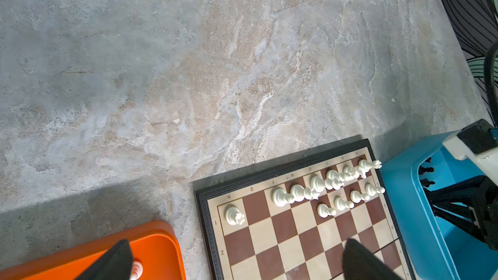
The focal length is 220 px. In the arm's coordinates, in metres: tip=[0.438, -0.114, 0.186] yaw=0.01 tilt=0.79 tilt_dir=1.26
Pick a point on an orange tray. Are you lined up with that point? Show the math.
Orange tray: at (162, 246)
Where the gripper would land if lowered straight down: (189, 211)
Offset right in the image ≈ -0.027 m
Offset up in the image ≈ -0.032 m
Image right, in the arm's axes = (cos(yaw), sin(yaw)) = (cos(0.01), sin(0.01)) = (1.000, 0.010)
Image up, in the arm's axes = (-sin(yaw), cos(yaw)) = (-0.010, 1.000)
Move = offset right × image right + offset up × image up = -0.027 × (1.000, 0.010) + (-0.032) × (-0.010, 1.000) = (-0.027, -0.032) m
Target = tip + move = (0.438, -0.114) + (-0.027, -0.032) = (0.411, -0.146) m
Distance to move = √((-0.027)² + (-0.032)²) = 0.042 m
Lined up (within 0.02 m)? 0.042 ≥ 0.02, so no
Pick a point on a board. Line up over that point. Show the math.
Board: at (284, 260)
Where the gripper would land if lowered straight down: (189, 211)
Offset right in the image ≈ 0.114 m
Offset up in the image ≈ -0.054 m
Image right, in the arm's axes = (cos(yaw), sin(yaw)) = (cos(0.01), sin(0.01)) = (1.000, 0.010)
Image up, in the arm's axes = (-sin(yaw), cos(yaw)) = (-0.010, 1.000)
Move = offset right × image right + offset up × image up = 0.114 × (1.000, 0.010) + (-0.054) × (-0.010, 1.000) = (0.115, -0.053) m
Target = tip + move = (0.438, -0.114) + (0.115, -0.053) = (0.553, -0.167) m
Distance to move = √(0.115² + (-0.053)²) = 0.127 m
Lined up before moving (within 0.02 m)? 0.127 ≥ 0.02, so no
